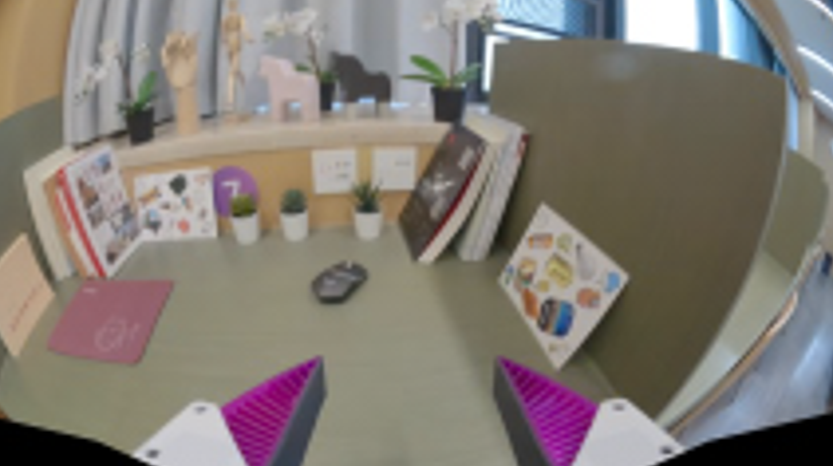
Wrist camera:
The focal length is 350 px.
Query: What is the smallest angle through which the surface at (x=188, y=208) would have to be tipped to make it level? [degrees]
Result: 80°
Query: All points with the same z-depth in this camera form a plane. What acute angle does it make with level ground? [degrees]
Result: 62°
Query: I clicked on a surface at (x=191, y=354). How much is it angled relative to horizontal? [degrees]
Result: 0°
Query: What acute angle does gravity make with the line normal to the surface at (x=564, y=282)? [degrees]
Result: 68°
